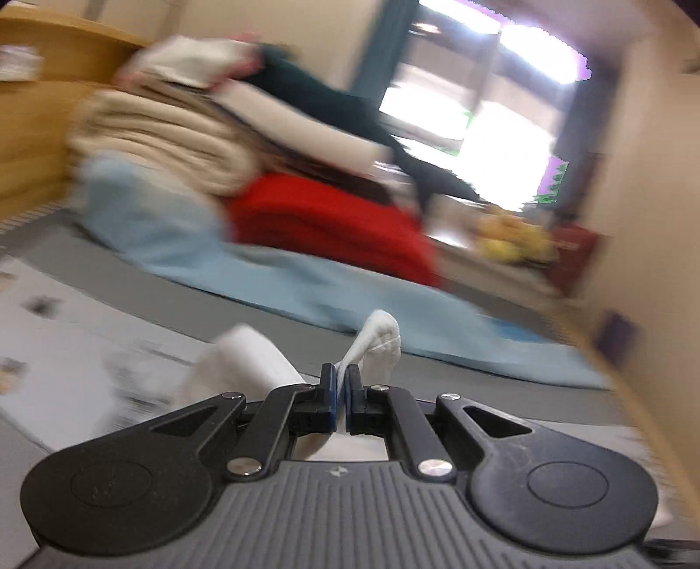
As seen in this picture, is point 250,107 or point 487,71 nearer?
point 250,107

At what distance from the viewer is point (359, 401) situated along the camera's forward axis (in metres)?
0.107

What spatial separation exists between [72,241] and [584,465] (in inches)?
38.50

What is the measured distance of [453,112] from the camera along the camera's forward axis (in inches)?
73.44

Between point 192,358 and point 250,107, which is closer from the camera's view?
point 192,358

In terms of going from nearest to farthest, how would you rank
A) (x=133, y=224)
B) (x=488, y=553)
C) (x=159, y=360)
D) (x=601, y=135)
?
1. (x=488, y=553)
2. (x=159, y=360)
3. (x=133, y=224)
4. (x=601, y=135)

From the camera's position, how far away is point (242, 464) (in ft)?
0.198

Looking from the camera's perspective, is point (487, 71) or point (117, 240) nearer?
point (117, 240)

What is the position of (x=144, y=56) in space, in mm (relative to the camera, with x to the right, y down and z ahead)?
(-636, -761, 690)

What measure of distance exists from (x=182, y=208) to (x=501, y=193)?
2.083m

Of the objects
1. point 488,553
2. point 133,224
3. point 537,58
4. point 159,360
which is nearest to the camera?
point 488,553

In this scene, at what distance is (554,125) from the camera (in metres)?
1.650

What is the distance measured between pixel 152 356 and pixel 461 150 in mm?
2160

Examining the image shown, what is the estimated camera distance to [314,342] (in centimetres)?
67.0

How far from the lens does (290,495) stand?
0.052m

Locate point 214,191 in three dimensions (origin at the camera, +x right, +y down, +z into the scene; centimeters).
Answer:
(-32.5, -25.9, 76.0)

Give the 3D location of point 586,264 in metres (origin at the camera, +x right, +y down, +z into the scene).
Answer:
(1.225, -0.148, 1.293)

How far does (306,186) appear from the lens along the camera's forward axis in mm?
792

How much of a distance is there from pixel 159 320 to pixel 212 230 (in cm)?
29.2

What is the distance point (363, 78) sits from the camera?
60.60 inches

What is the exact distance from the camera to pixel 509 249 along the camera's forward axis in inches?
53.63

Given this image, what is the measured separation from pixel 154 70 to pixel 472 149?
1.963 m

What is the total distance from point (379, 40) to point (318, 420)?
2009mm
